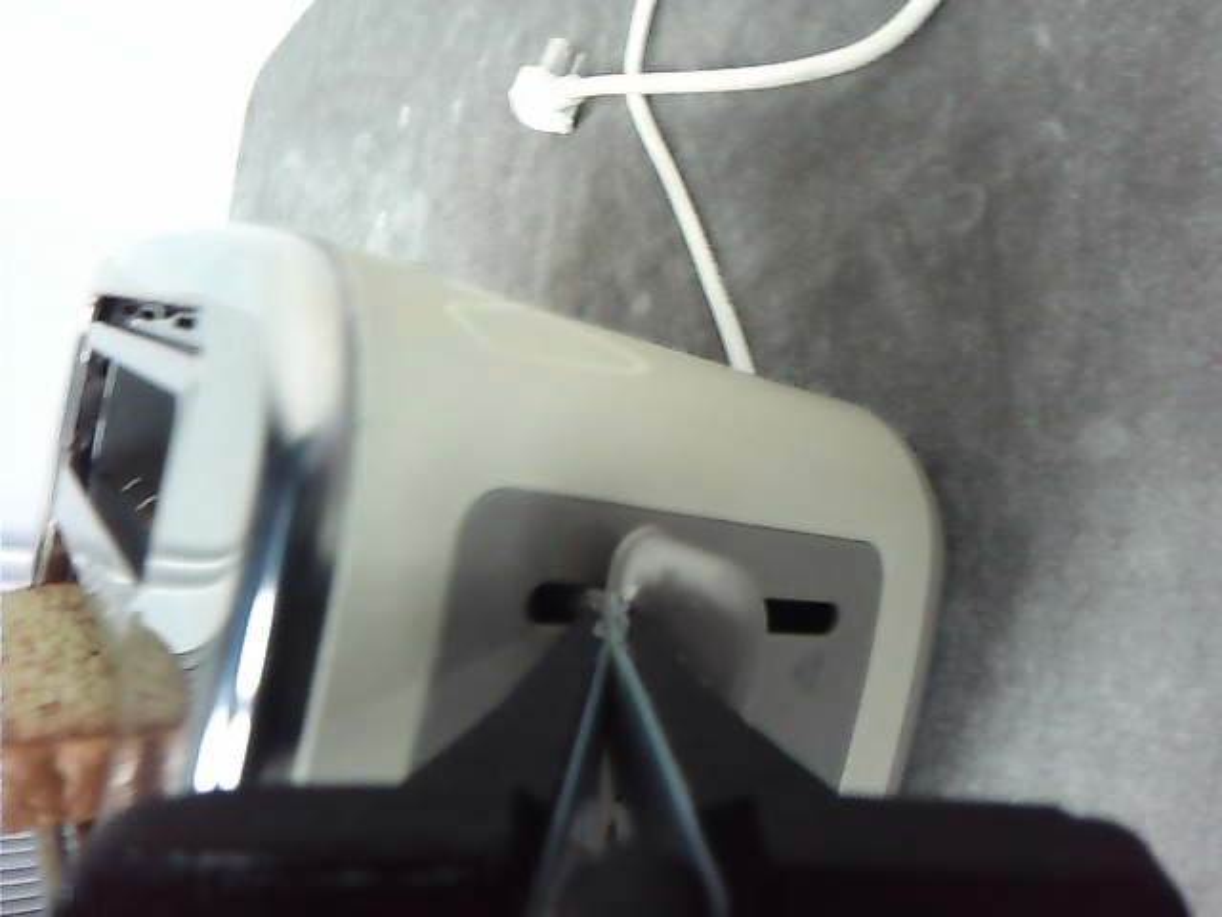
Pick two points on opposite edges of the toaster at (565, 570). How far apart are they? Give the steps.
Physical size ≈ 24.0 cm
Edge pixels: (54, 479), (928, 636)
Apparent size = √((928 − 54)² + (636 − 479)²) = 888 px
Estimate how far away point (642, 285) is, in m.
0.343
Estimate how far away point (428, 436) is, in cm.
12.4
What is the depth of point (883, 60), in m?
0.266
